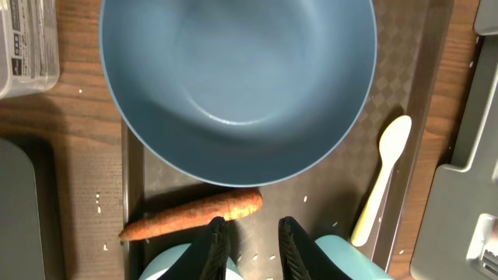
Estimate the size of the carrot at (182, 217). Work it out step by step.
Actual span ~ 12.9 cm
Endpoints: (120, 233), (262, 197)
Span in pixels = sqrt((262 - 120)**2 + (233 - 197)**2) = 146 px
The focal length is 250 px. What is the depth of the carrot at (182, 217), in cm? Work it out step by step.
Depth = focal length * actual span / span in pixels = 250 * 12.9 / 146 = 22.1 cm
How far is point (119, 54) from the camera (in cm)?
17.3
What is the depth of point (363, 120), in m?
0.270
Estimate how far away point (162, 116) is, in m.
0.207
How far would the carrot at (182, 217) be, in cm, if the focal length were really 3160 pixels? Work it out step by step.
Depth = focal length * actual span / span in pixels = 3160 * 12.9 / 146 = 279.2 cm
